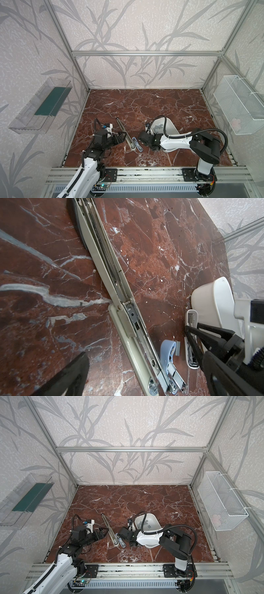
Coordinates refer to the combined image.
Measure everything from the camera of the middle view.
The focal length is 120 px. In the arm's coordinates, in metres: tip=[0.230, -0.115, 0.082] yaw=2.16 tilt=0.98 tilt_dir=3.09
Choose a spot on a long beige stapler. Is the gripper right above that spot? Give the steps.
Long beige stapler: pixel (109, 266)
Where the gripper would land: (105, 347)
Gap right in the picture ≈ -0.013 m (measured in the arm's xy plane; from this camera angle, the point appears right of the landing spot)
Gap up in the picture ≈ 0.092 m
Picture right, in the arm's axes = (cos(yaw), sin(yaw)) = (cos(2.16), sin(2.16)) = (-0.556, 0.831)
Picture up, in the arm's axes = (-sin(yaw), cos(yaw)) = (-0.831, -0.556)
Move = gap right · picture right + gap up · picture up = -0.013 · (-0.556, 0.831) + 0.092 · (-0.831, -0.556) = (-0.069, -0.062) m
Goal = tip + move = (0.230, -0.115) + (-0.069, -0.062) = (0.161, -0.177) m
Distance to move = √((-0.069)² + (-0.062)²) = 0.093 m
Lined up (within 0.02 m)? 0.093 ≥ 0.02, so no
